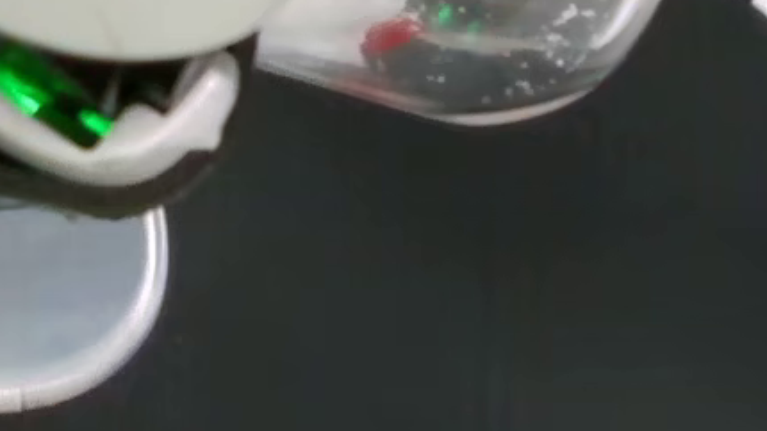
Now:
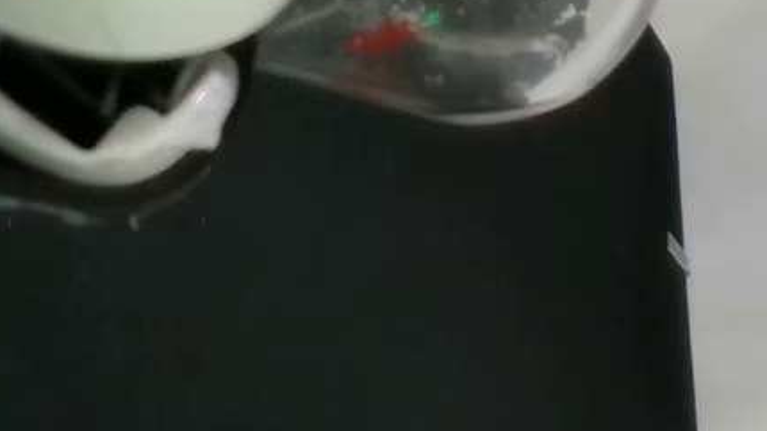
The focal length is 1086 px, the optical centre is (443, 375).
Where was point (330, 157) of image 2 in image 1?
[514, 307]
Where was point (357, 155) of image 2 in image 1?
[544, 298]
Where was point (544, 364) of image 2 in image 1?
out of view
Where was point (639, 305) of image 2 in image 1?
out of view
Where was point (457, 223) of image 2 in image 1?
[674, 338]
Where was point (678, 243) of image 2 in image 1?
out of view
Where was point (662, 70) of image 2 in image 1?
out of view
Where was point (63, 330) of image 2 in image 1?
out of view
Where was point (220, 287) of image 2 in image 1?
out of view
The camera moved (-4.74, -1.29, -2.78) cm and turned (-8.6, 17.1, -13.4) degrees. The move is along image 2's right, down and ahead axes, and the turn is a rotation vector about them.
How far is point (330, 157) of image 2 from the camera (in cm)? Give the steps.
In image 1: (514, 307)
Lens distortion: small
Without the rotation = (514, 307) rotated by (8.6, -17.1, 13.4) degrees = (220, 117)
Disparity in x = 220 - 330 = -110 px
Pixels from centre = 220 - 443 = -223 px
Depth = (focal length * move right - pixels from centre * move ahead) / disparity = (1086 * (-4.74) - (-223) * (-2.78)) / (-110) = (-5147.64 - 619.94) / (-110) = -5767.58 / (-110) = 52.4 cm
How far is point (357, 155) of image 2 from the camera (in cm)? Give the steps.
In image 1: (544, 298)
Lens distortion: small
Without the rotation = (544, 298) rotated by (8.6, -17.1, 13.4) degrees = (253, 117)
Disparity in x = 253 - 357 = -104 px
Pixels from centre = 253 - 443 = -190 px
Depth = (focal length * move right - pixels from centre * move ahead) / disparity = (1086 * (-4.74) - (-190) * (-2.78)) / (-104) = (-5147.64 - 528.2) / (-104) = -5675.84 / (-104) = 54.6 cm
